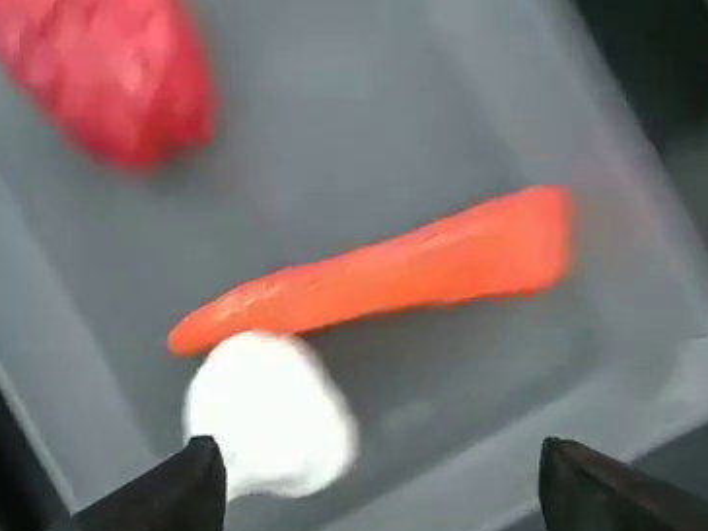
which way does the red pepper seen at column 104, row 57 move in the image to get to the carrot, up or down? down
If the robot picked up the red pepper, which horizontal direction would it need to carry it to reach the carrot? right
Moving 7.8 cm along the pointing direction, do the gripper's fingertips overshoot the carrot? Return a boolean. false
